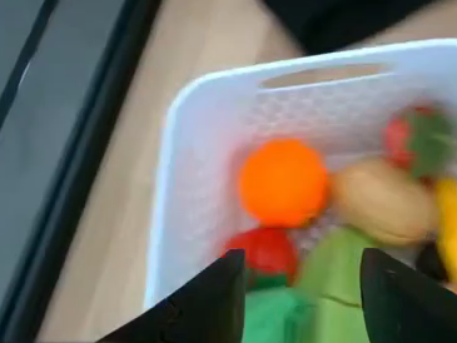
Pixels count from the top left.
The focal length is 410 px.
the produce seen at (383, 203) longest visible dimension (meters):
0.055
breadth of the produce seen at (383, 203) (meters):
0.035
